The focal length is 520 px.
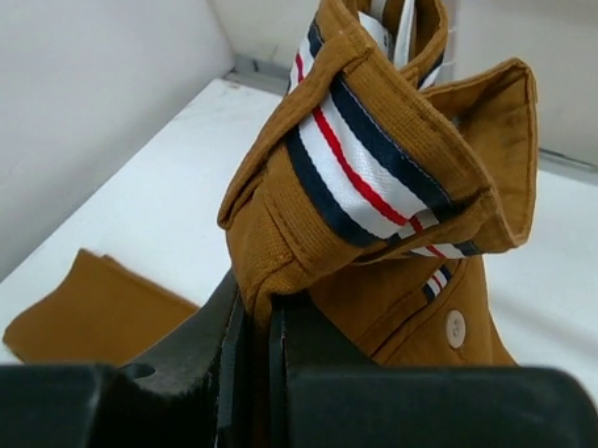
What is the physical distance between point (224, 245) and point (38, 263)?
0.30 metres

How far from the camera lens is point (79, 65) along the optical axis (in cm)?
78.6

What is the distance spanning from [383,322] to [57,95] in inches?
30.82

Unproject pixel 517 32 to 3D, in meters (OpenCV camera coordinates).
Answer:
(0.270, -0.238, 0.636)

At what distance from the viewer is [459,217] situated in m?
0.11

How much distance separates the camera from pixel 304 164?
0.353 feet

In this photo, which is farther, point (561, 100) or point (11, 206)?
point (11, 206)

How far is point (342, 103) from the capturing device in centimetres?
10.2

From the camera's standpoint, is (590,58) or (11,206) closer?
(590,58)

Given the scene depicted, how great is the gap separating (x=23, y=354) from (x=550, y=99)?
77.6 centimetres

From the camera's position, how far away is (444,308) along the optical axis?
15.8 centimetres

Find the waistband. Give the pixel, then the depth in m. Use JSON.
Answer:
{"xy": [362, 153], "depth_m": 0.100}

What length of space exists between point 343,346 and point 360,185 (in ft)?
0.10

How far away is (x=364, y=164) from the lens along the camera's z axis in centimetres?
10.1

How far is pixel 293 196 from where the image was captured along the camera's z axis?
0.357ft

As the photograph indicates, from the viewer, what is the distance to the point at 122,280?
0.72m

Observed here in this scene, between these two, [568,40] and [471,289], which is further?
[568,40]

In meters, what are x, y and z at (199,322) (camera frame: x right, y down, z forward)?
(-0.019, 0.018, 0.098)
